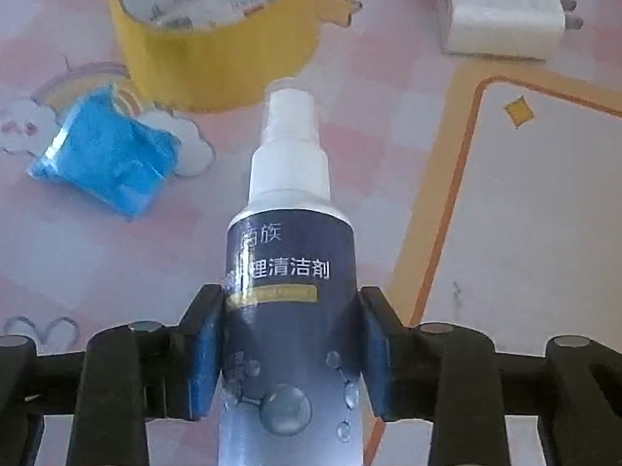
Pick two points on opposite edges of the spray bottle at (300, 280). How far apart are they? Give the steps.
Physical size ≈ 2.9 cm
Edges: (223, 278), (357, 282)
Size in pixels = sqrt((357 - 223)^2 + (282 - 278)^2) = 134 px
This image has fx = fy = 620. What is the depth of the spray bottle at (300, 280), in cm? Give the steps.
Distance = focal length * physical size / size in pixels = 620 * 2.9 / 134 = 13.4 cm
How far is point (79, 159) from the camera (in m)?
0.214
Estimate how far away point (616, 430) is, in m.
0.060
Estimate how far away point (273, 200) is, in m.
0.140
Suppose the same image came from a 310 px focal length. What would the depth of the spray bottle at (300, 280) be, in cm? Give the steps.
Distance = focal length * physical size / size in pixels = 310 * 2.9 / 134 = 6.7 cm
